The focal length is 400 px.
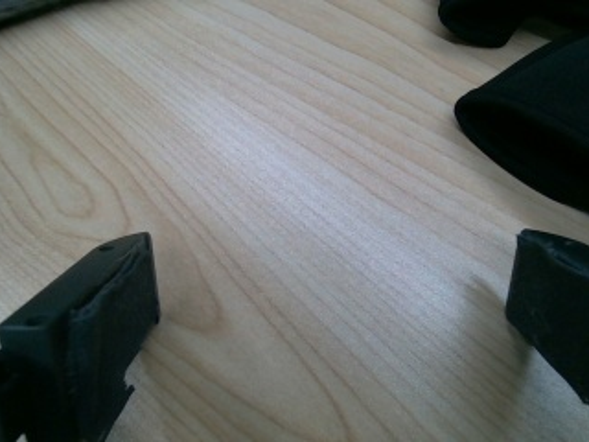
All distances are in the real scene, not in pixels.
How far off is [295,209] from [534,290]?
0.199ft

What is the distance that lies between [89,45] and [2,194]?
2.57 inches

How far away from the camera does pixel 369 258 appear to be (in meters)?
0.10

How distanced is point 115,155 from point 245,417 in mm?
84

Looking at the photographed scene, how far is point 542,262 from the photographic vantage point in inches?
2.93

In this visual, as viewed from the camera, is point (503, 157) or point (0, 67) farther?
point (0, 67)

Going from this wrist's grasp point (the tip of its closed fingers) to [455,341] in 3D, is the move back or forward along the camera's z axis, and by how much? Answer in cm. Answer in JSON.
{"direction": "back", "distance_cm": 1.8}

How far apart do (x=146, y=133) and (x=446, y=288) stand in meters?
0.10

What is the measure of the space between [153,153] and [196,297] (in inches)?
1.91

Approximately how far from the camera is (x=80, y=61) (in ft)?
0.46

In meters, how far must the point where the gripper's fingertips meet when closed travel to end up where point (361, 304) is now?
0.02

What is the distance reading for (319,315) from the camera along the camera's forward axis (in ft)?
0.32

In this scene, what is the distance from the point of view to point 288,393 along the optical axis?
8.9 centimetres

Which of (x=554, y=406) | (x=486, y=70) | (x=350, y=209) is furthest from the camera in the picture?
(x=486, y=70)

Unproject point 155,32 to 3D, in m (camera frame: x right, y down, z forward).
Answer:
(-0.052, -0.071, 0.149)

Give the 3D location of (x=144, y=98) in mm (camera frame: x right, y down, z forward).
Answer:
(-50, -41, 133)

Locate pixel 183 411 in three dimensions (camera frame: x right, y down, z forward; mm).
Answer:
(-24, 42, 88)

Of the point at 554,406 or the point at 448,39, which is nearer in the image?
the point at 554,406

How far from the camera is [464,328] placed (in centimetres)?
9.6

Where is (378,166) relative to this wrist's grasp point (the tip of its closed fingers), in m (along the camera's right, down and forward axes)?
(0.016, -0.023, 0.006)

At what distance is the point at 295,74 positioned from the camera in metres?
0.14

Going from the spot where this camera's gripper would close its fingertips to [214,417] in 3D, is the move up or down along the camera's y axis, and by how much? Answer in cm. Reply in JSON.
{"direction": "down", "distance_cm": 3.6}

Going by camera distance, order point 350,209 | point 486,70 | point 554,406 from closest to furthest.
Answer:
point 554,406, point 350,209, point 486,70

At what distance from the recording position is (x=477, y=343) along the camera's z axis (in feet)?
0.31

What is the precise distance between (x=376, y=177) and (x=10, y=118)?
118mm

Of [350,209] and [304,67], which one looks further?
[304,67]

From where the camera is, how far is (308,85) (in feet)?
0.44
